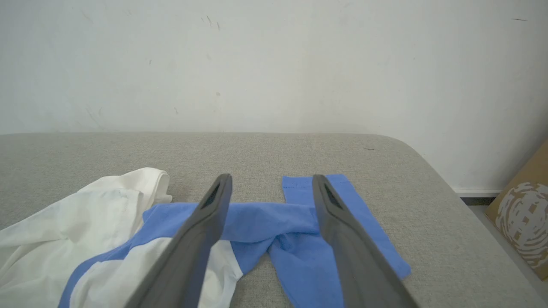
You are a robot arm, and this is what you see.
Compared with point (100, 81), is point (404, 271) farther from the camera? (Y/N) N
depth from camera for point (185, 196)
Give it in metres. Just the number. 0.281
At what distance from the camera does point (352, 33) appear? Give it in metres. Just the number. 0.450
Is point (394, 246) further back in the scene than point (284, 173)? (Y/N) N
